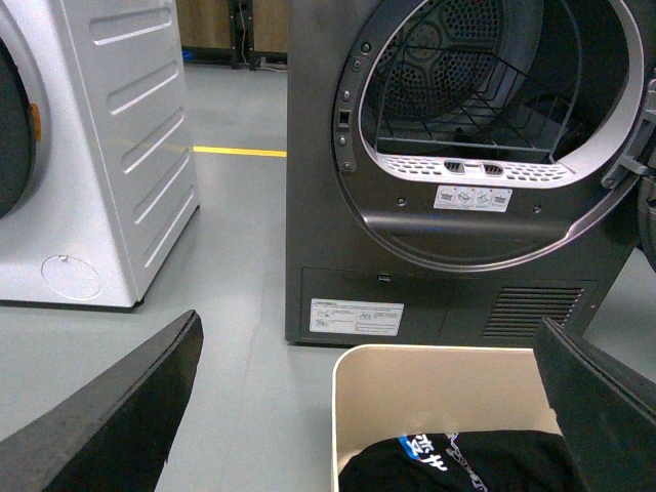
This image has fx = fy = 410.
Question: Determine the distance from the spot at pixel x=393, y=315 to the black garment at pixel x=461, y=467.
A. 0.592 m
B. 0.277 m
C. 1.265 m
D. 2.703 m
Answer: B. 0.277 m

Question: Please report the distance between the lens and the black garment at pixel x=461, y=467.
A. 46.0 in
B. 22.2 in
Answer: B. 22.2 in

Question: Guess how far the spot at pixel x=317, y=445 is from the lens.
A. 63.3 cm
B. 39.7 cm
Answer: A. 63.3 cm

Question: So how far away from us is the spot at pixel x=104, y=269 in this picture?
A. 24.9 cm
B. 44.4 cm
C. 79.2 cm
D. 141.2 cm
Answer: C. 79.2 cm

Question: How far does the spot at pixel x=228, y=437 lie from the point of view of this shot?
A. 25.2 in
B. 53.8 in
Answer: A. 25.2 in

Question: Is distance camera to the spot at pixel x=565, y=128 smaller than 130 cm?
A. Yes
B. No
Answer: A. Yes

